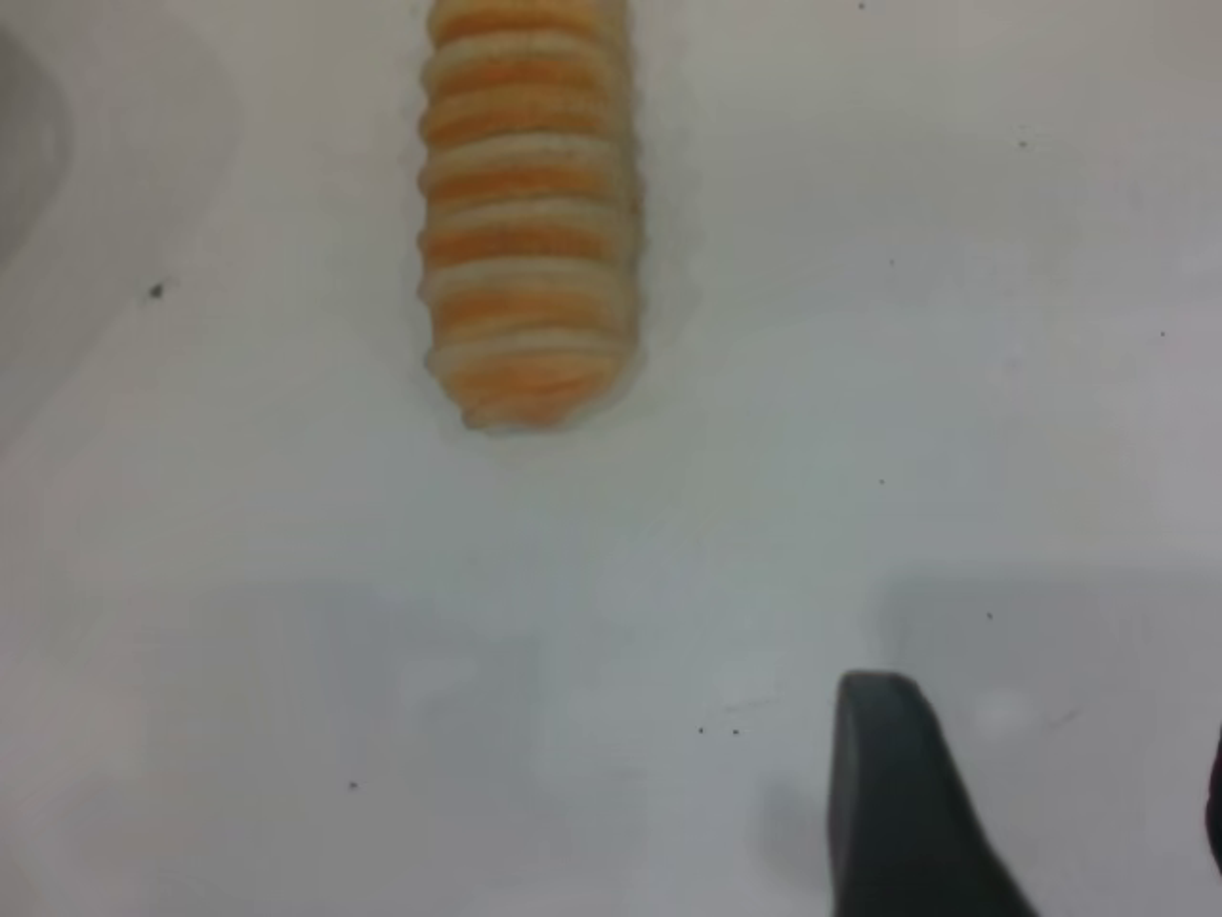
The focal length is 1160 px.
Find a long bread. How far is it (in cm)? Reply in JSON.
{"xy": [526, 213], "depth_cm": 32.1}
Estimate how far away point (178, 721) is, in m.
0.356
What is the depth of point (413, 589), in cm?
35.0
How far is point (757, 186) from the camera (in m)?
0.352
